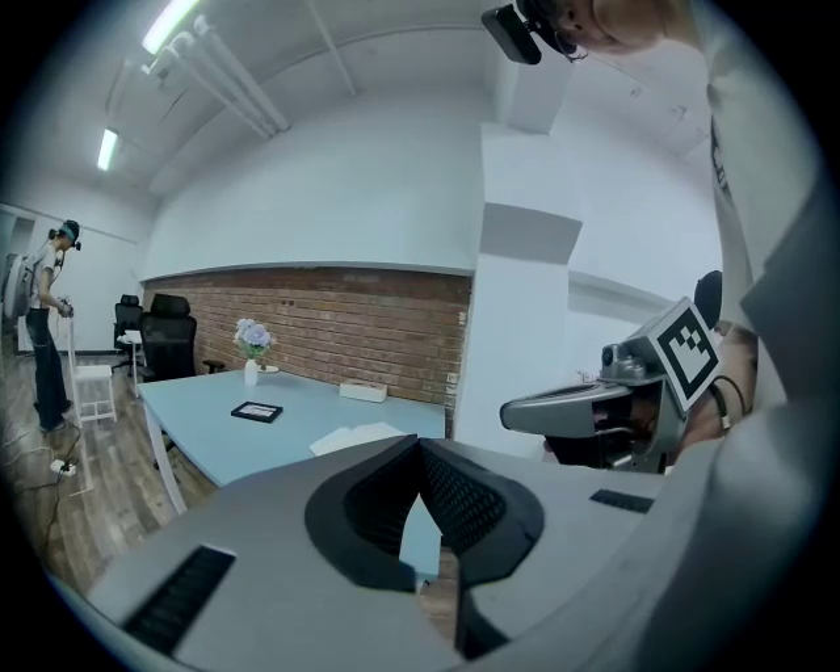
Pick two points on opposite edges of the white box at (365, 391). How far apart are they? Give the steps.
Physical span ≈ 23.1 cm
Opposite edges: (338, 389), (386, 394)
Span in pixels = √((386 - 338)² + (394 - 389)²) = 48 px
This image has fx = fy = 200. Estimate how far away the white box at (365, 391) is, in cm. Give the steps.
Depth = focal length · physical span / span in pixels = 200 · 23.1 / 48 = 96.2 cm
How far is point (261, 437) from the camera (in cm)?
43.0
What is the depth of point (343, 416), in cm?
68.3
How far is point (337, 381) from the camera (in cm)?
105.4
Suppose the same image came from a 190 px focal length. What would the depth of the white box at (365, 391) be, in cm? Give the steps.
Depth = focal length · physical span / span in pixels = 190 · 23.1 / 48 = 91.4 cm
